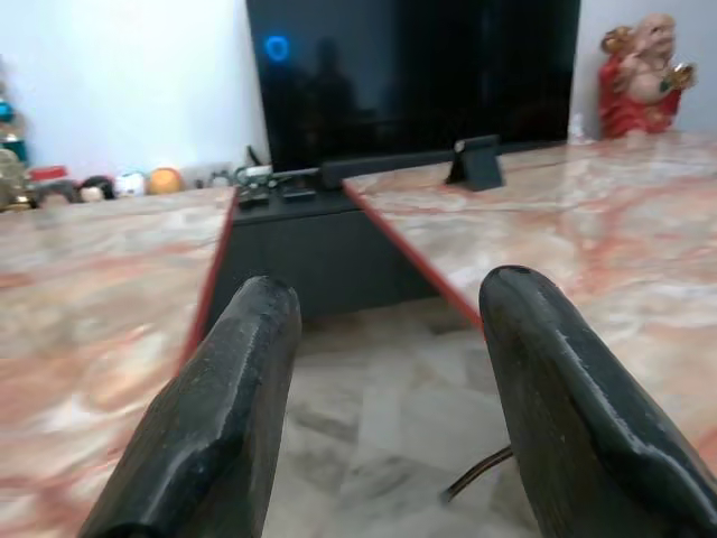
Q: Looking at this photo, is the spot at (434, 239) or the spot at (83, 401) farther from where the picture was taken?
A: the spot at (434, 239)
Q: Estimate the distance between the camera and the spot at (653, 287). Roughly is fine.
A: 381 mm
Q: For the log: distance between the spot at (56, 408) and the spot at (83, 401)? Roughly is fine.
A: 16 mm
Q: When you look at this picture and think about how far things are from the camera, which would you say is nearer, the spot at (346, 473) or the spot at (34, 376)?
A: the spot at (34, 376)
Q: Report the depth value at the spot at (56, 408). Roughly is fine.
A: 299 mm
